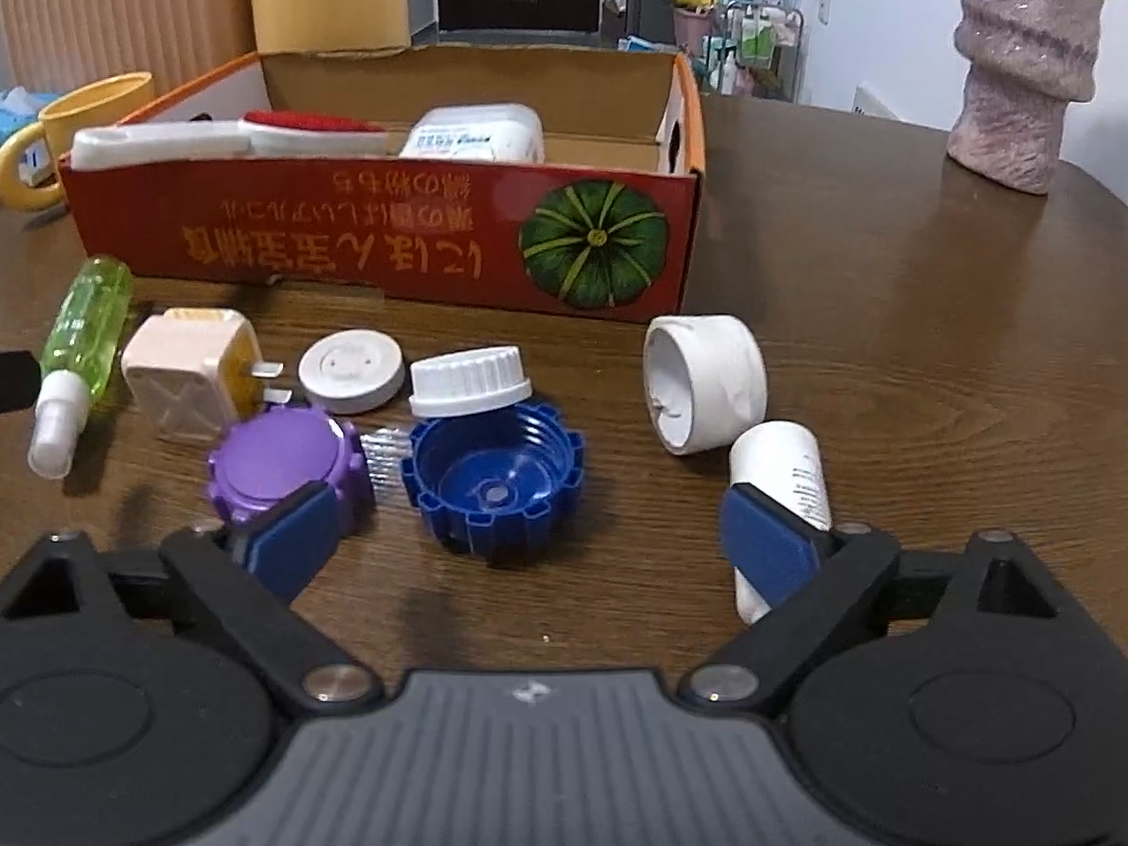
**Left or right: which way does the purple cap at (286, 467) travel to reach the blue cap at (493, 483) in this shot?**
right

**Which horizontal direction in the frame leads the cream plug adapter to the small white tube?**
right

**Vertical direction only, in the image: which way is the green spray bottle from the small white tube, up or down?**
up

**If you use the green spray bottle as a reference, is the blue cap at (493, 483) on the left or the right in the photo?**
right

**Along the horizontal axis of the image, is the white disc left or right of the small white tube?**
left

